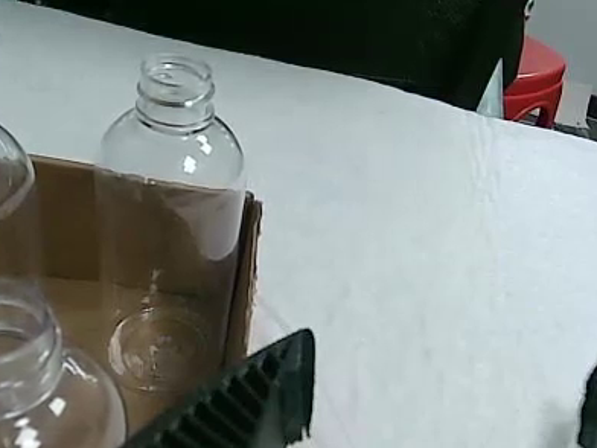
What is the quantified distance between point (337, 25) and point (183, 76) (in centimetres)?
38.8

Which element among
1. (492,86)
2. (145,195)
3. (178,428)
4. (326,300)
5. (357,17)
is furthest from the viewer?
(492,86)

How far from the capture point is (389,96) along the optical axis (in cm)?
41.9

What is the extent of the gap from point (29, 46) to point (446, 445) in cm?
31.1

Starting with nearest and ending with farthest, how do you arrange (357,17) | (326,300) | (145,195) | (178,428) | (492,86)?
(178,428), (145,195), (326,300), (357,17), (492,86)

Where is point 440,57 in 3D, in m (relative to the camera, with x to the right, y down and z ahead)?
(0.118, -0.138, 0.568)

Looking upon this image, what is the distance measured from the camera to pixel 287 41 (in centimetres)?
55.6

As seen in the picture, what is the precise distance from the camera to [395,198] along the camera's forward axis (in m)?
0.34

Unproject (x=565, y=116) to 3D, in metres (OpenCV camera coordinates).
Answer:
(0.712, -0.287, 1.797)

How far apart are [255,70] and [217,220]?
24.2 centimetres

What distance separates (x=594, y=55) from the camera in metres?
1.78

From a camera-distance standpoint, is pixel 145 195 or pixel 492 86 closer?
pixel 145 195

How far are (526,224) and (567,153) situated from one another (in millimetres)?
86

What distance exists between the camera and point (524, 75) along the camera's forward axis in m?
1.23

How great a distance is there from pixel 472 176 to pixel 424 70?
9.04 inches

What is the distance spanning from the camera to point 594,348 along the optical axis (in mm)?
283

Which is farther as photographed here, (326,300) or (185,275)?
(326,300)

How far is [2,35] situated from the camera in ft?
1.32

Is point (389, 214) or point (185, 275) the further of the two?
point (389, 214)

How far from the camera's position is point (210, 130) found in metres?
0.18

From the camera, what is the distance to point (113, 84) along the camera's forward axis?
15.06 inches

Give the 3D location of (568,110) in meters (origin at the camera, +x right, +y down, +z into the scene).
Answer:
(0.727, -0.306, 1.814)

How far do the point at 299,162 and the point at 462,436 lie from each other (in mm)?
167
